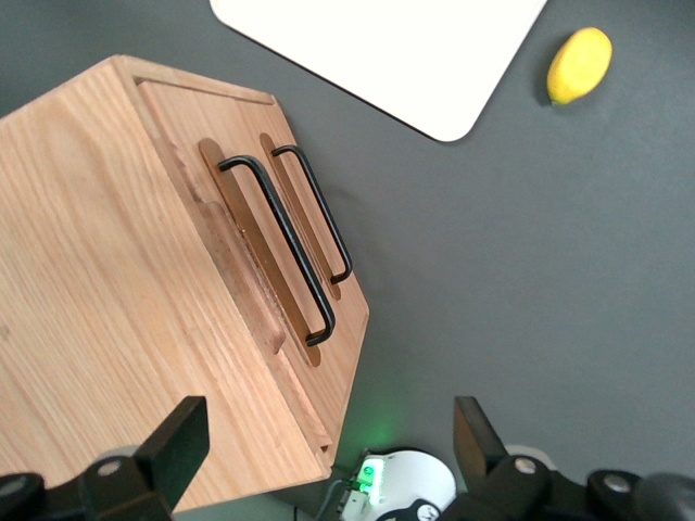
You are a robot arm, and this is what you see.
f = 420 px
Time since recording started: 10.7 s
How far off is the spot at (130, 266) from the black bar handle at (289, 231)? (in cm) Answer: 11.6
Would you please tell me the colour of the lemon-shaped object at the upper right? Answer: The lemon-shaped object is yellow.
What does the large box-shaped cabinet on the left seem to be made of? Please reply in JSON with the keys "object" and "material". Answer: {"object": "cabinet", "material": "wood"}
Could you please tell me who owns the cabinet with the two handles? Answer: The photo can't show who owns the cabinet, so I can't tell.
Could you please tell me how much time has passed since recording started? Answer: 10.7 s have passed since recording started.
